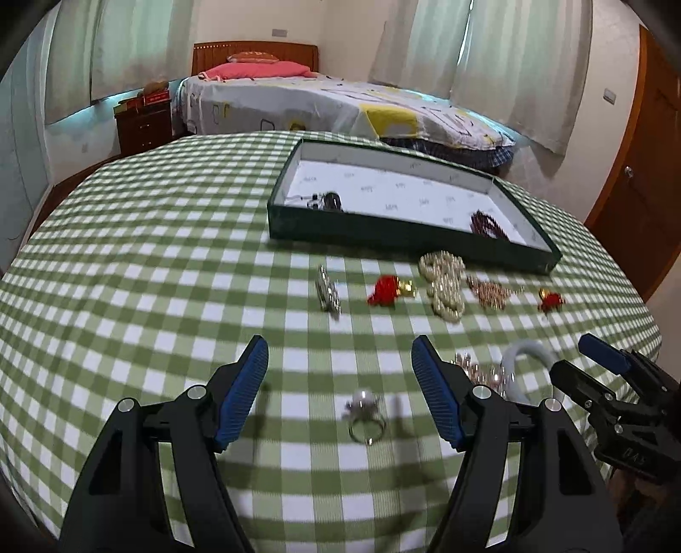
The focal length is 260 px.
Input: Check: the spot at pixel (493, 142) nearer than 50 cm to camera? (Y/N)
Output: N
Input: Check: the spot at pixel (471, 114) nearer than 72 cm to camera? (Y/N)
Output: N
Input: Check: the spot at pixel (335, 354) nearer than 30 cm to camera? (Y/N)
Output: Y
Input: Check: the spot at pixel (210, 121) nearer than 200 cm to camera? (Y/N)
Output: Y
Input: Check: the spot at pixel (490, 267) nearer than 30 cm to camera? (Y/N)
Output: Y
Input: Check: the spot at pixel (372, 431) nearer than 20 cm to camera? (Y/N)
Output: Y
